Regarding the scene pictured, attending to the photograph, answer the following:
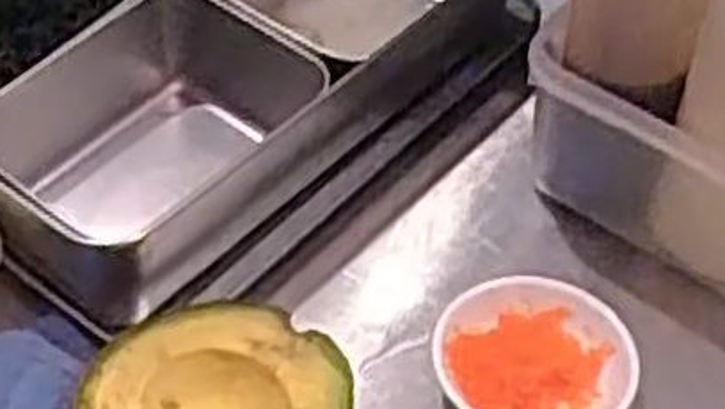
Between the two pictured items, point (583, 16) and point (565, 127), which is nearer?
point (583, 16)

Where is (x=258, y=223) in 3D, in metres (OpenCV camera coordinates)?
(-0.045, 0.008, 0.560)

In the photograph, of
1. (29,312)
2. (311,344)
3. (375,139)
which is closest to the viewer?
(311,344)

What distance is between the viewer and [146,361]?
1.516ft

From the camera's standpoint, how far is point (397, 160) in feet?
1.951

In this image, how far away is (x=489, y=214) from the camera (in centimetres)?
58.3

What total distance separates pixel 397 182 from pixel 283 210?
5.6 cm

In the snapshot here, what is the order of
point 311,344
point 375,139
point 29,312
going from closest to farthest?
point 311,344 < point 29,312 < point 375,139

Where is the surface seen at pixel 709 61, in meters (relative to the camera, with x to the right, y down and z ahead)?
(0.127, -0.053, 0.500)

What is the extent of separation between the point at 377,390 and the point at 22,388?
140 mm

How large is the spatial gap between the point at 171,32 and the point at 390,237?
13.9cm

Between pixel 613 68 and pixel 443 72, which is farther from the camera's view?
pixel 443 72

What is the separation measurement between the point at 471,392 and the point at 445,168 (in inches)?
5.22

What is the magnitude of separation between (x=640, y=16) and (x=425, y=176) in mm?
132

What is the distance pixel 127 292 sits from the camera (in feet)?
1.689

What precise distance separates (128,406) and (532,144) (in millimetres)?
233

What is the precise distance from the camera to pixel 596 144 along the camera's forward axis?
1.858ft

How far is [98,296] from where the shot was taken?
525mm

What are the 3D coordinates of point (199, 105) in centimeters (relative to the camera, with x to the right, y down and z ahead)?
(-7.6, -4.7, 60.6)

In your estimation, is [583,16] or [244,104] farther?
[244,104]

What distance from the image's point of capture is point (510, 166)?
0.597 metres

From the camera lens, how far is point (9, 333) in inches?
20.16

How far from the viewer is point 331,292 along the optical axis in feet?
1.797
